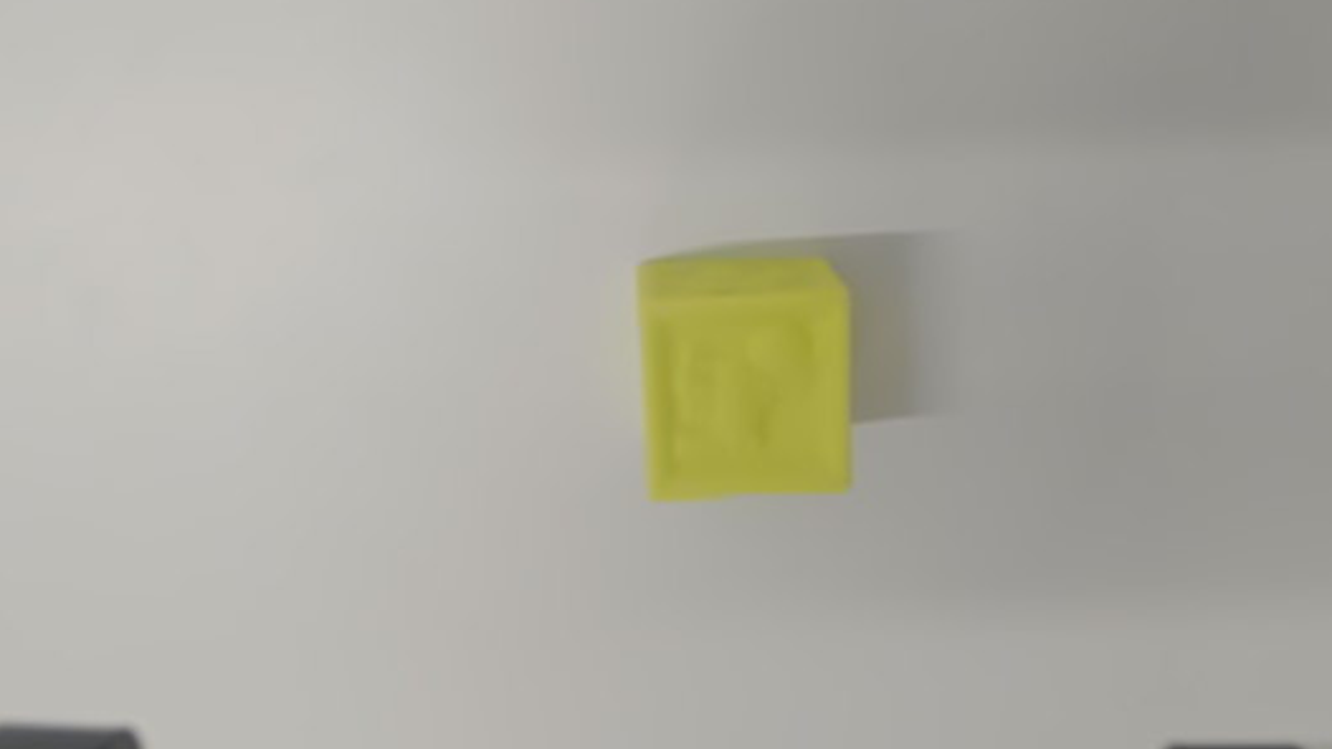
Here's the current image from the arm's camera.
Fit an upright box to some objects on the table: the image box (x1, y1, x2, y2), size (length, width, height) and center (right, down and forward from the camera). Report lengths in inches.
yellow cube: [638, 258, 851, 501]; [2.2, 2.0, 2.1]; [0.8, -0.1, 13.9] in

